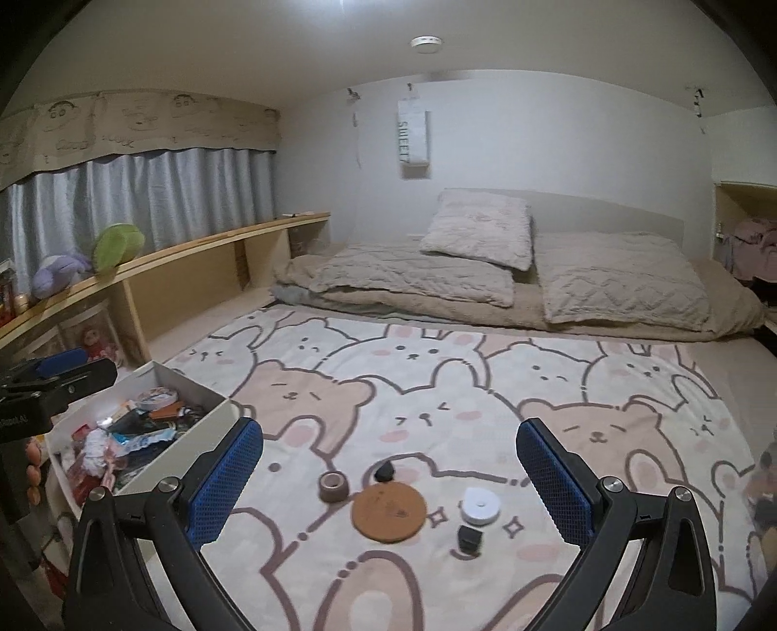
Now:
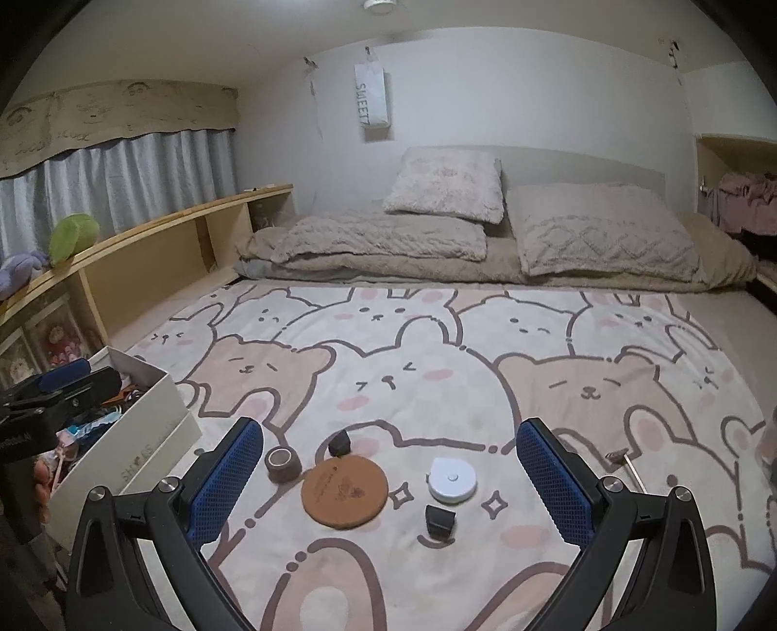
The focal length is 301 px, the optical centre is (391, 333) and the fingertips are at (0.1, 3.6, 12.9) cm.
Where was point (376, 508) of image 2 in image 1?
[416, 527]
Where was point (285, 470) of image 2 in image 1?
[337, 492]
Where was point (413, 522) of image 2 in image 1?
[447, 539]
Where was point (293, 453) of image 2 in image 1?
[344, 477]
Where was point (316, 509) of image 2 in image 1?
[365, 526]
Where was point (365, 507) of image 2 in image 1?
[407, 525]
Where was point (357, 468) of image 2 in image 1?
[400, 493]
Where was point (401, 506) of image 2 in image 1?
[438, 525]
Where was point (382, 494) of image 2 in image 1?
[422, 515]
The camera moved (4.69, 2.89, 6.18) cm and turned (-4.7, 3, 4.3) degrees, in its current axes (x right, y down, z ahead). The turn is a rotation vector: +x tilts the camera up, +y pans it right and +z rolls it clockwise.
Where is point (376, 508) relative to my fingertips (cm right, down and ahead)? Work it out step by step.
In image 1: (416, 527)
Lens distortion: too large to triangulate
Estimated depth ~ 26.8 cm
Right of the camera ~ -1.5 cm
Down from the camera ~ 17.8 cm
From the fingertips = (right, down, depth) - fingertips = (-1.5, 17.8, 26.8) - (0.1, 3.6, 12.9) = (-1.6, 14.2, 13.9) cm
Is that point where the fingertips would close? no
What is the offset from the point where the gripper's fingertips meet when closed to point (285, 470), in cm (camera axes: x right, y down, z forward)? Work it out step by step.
In image 1: (337, 492)
Lens distortion: too large to triangulate
Estimated depth ~ 30.5 cm
Right of the camera ~ -12.2 cm
Down from the camera ~ 15.7 cm
From the fingertips = (right, down, depth) - fingertips = (-12.2, 15.7, 30.5) - (0.1, 3.6, 12.9) = (-12.3, 12.1, 17.6) cm
Is that point where the fingertips would close? no
